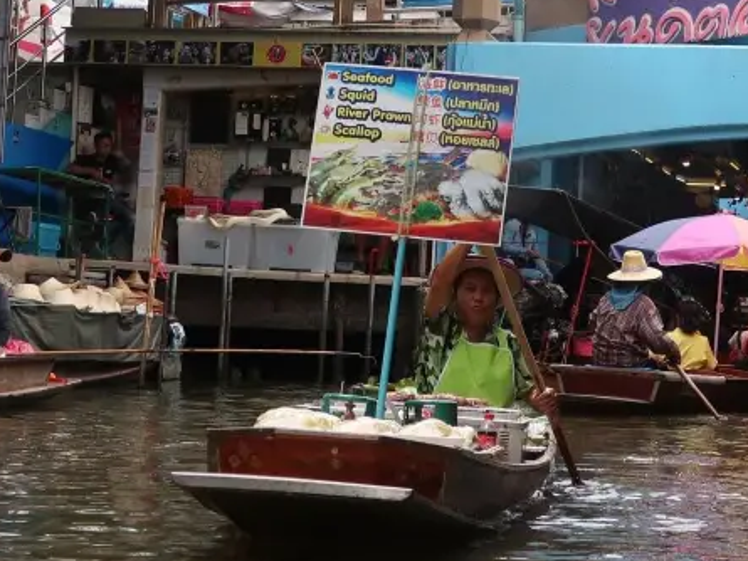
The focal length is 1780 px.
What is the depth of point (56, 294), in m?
17.922
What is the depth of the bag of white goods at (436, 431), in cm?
800.8
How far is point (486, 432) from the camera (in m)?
8.758
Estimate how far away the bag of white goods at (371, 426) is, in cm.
774.6
